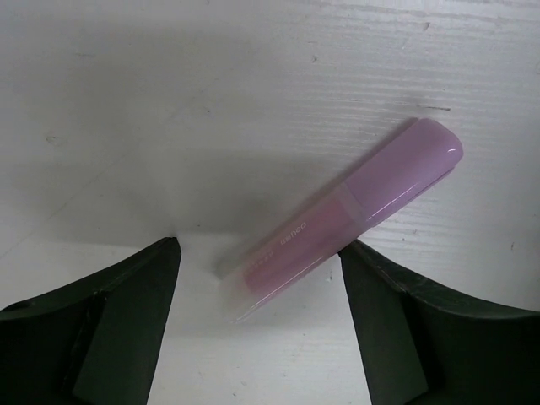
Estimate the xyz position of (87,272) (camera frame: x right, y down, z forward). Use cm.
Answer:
(-8.8, 3.1, 15.6)

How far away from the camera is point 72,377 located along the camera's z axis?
0.07 m

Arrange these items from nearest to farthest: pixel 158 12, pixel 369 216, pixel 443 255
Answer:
pixel 158 12 → pixel 369 216 → pixel 443 255

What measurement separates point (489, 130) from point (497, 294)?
0.290 feet

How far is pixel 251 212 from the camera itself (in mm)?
142

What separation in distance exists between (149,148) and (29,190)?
5.6 centimetres

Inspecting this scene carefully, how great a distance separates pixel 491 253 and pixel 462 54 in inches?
3.65

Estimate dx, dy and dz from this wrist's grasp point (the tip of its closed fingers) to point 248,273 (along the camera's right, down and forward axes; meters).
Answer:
(-0.005, 0.015, 0.006)

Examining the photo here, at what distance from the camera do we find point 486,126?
127mm

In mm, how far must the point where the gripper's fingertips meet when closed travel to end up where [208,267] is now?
27

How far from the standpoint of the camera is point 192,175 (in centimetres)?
13.5

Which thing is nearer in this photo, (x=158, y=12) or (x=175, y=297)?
(x=158, y=12)

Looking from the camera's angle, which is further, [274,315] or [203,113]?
[274,315]

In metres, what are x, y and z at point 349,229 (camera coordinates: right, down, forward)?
(0.032, 0.009, 0.138)

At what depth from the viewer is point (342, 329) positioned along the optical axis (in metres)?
0.17

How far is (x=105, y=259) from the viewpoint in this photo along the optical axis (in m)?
0.15

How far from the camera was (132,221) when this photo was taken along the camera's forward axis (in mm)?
144

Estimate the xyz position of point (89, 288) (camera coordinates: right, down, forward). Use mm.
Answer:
(-49, 22, 87)

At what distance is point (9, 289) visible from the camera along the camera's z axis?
0.16 meters

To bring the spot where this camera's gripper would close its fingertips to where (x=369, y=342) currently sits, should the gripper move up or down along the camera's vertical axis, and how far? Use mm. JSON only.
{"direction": "down", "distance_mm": 28}

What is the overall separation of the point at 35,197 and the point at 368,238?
14.5 centimetres

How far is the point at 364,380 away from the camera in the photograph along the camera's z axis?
195mm

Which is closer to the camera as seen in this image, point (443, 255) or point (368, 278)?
point (368, 278)

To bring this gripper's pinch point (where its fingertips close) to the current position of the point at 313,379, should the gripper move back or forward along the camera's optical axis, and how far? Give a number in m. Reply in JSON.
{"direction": "forward", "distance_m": 0.044}

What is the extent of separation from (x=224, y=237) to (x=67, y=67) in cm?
8.7

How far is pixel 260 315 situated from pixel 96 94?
0.406 feet

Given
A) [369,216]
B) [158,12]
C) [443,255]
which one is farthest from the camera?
[443,255]
